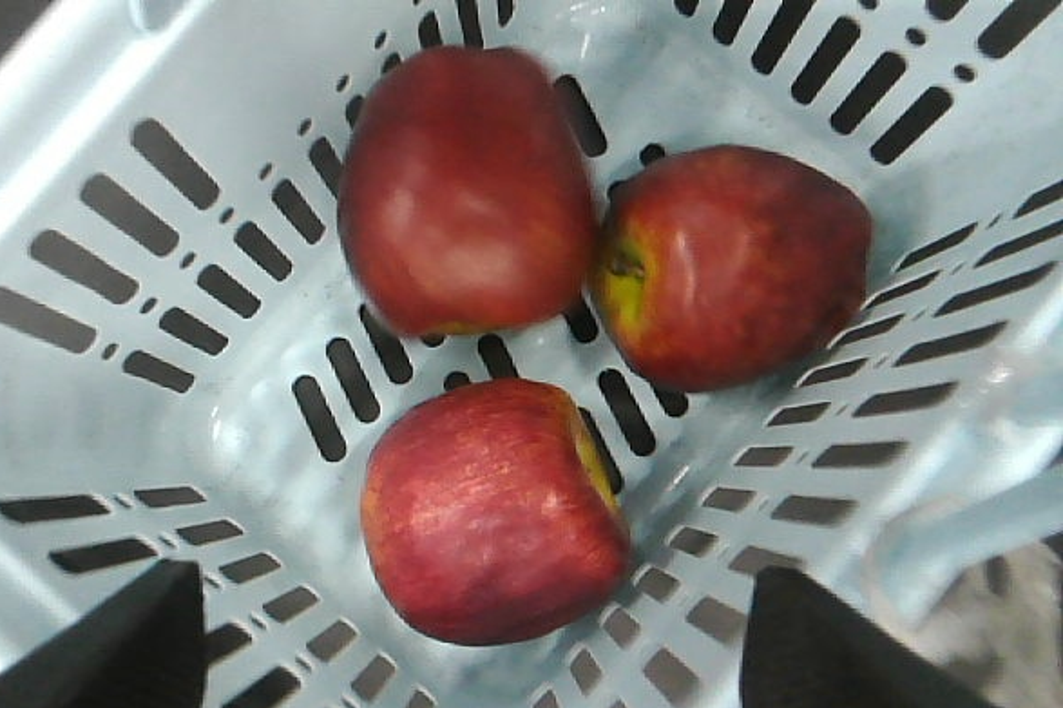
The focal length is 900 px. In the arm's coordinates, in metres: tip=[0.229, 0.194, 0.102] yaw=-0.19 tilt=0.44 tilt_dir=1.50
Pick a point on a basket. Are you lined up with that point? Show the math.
Basket: pixel (151, 366)
Spot straight below the gripper: (498, 545)
Error right in the image ≈ -0.109 m
Error up in the image ≈ 0.049 m
Image right, in the arm's axes = (cos(yaw), sin(yaw)) = (cos(-0.19), sin(-0.19)) = (0.982, -0.189)
Image up, in the arm's axes = (-sin(yaw), cos(yaw)) = (0.189, 0.982)
Move = error right * image right + error up * image up = -0.109 * (0.982, -0.189) + 0.049 * (0.189, 0.982) = (-0.098, 0.069) m
Target = tip + move = (0.229, 0.194) + (-0.098, 0.069) = (0.131, 0.263) m
Length of the move = sqrt((-0.098)^2 + 0.069^2) = 0.120 m
Lined up (within 0.02 m)? 0.120 >= 0.02, so no
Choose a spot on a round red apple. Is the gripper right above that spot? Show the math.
Round red apple: pixel (466, 189)
Spot straight below the gripper: (498, 545)
Error right in the image ≈ -0.010 m
Error up in the image ≈ 0.094 m
Image right, in the arm's axes = (cos(yaw), sin(yaw)) = (cos(-0.19), sin(-0.19)) = (0.982, -0.189)
Image up, in the arm's axes = (-sin(yaw), cos(yaw)) = (0.189, 0.982)
Move = error right * image right + error up * image up = -0.010 * (0.982, -0.189) + 0.094 * (0.189, 0.982) = (0.008, 0.094) m
Target = tip + move = (0.229, 0.194) + (0.008, 0.094) = (0.237, 0.288) m
Length of the move = sqrt(0.008^2 + 0.094^2) = 0.094 m
Lined up (within 0.02 m)? 0.094 >= 0.02, so no
